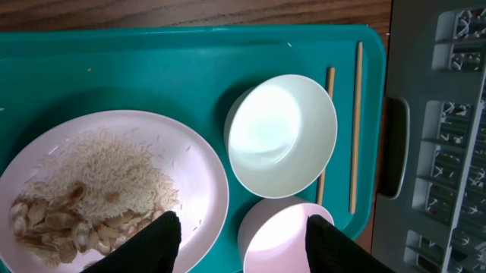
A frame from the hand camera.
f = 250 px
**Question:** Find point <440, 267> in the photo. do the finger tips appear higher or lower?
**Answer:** higher

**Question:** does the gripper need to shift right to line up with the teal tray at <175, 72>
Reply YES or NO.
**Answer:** NO

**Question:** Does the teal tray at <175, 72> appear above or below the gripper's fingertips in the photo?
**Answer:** above

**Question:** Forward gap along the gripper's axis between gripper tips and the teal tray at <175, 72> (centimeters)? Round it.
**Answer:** 15 centimeters

